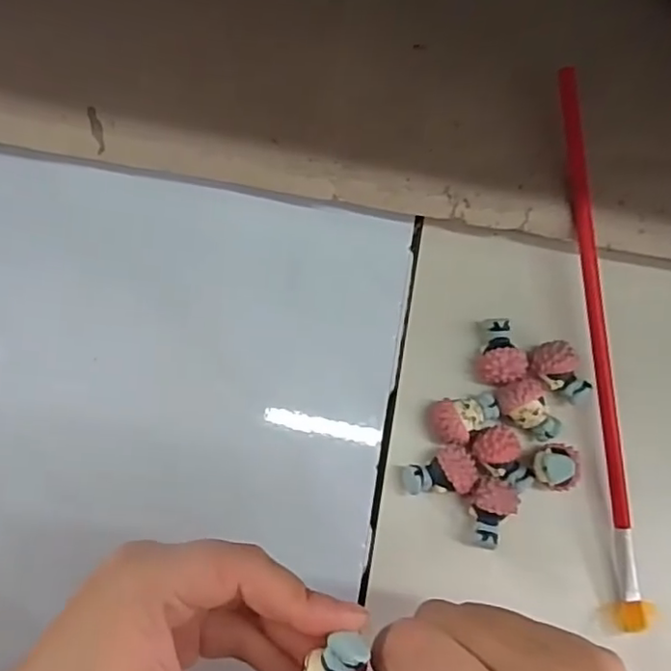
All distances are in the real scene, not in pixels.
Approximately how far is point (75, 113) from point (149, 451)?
6.28 inches

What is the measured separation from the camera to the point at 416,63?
0.301 meters

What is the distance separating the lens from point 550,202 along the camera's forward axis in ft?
0.959

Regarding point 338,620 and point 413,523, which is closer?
point 338,620

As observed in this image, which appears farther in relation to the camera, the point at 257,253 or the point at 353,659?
the point at 257,253

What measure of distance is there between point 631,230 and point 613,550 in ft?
0.471

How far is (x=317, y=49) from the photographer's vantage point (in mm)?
291

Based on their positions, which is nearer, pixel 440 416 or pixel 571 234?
pixel 440 416

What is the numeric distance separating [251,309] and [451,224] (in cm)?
10.5

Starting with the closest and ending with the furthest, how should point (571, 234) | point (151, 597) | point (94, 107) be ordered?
1. point (151, 597)
2. point (94, 107)
3. point (571, 234)

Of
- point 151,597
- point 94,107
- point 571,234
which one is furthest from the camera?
point 571,234

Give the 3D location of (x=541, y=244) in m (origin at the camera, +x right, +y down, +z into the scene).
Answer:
(0.093, -0.042, 0.300)

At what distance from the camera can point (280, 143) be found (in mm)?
279

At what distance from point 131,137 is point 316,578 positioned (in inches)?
8.51

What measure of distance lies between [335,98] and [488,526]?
0.669ft

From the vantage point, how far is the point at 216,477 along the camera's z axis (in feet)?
0.898

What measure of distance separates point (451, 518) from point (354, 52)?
0.221 metres

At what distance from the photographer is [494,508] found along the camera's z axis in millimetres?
260

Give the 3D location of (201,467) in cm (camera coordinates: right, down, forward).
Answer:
(-6.4, 6.2, 27.3)

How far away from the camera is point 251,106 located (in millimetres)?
278

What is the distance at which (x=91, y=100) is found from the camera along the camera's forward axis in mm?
266

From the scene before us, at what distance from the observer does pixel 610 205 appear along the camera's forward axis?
30.0 cm

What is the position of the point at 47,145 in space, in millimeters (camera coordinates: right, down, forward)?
(-133, -88, 263)
